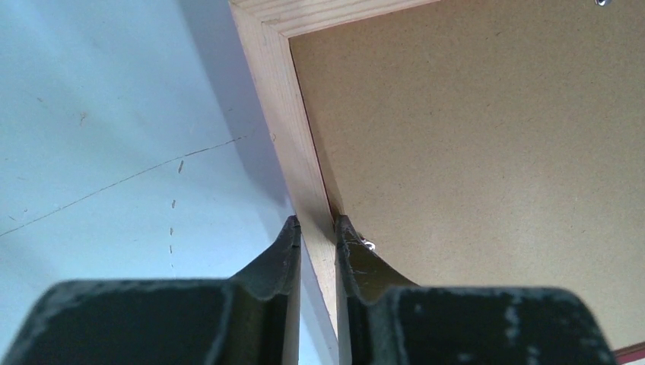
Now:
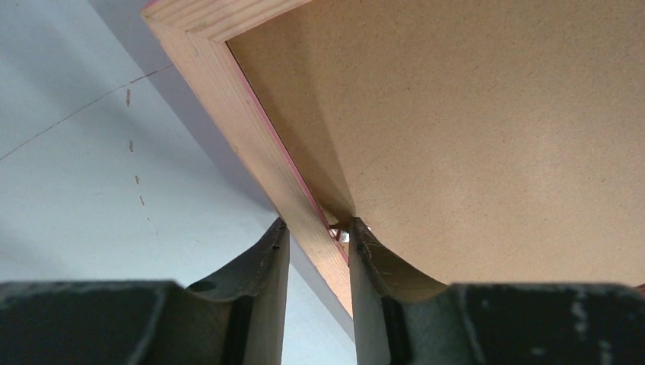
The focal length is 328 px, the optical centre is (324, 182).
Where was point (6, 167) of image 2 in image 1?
[68, 213]
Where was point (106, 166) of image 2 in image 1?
[149, 218]
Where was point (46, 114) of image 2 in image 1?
[113, 174]
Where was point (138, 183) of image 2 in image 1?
[171, 234]
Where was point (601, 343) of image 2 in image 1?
on the gripper
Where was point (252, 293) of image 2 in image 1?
on the gripper
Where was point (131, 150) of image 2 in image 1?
[172, 207]
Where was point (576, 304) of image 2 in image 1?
on the gripper
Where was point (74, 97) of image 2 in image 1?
[139, 163]
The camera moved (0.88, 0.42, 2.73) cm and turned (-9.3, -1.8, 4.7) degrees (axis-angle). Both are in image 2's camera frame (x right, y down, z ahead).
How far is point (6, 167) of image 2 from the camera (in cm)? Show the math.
Same point in image 1: (68, 213)
Lens distortion: small
Without the rotation = (68, 213) rotated by (9.3, 1.8, -4.7) degrees = (87, 179)
Parallax in x = 87 - 6 = 81 px
Pixels from centre = 87 - 324 = -237 px
Depth = (focal length × move right - pixels from centre × move ahead) / parallax = (328 × 0.88 - (-237) × 2.73) / 81 = (288.64 - (-647.01)) / 81 = 935.65 / 81 = 11.6 cm
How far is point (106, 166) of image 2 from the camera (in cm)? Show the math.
Same point in image 1: (149, 218)
Lens distortion: small
Without the rotation = (149, 218) rotated by (9.3, 1.8, -4.7) degrees = (165, 178)
Parallax in x = 165 - 106 = 59 px
Pixels from centre = 165 - 324 = -159 px
Depth = (focal length × move right - pixels from centre × move ahead) / parallax = (328 × 0.88 - (-159) × 2.73) / 59 = (288.64 - (-434.07)) / 59 = 722.71 / 59 = 12.2 cm
